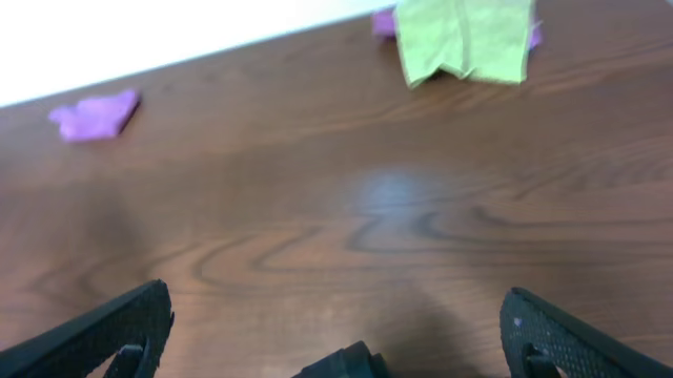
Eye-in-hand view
Report the longest visible dimension of the purple cloth located at [95, 120]. (Unit: cm) -> 16.0
Say which is more distant from the camera: the green cloth located at [461, 36] or the purple cloth located at [95, 120]. -> purple cloth
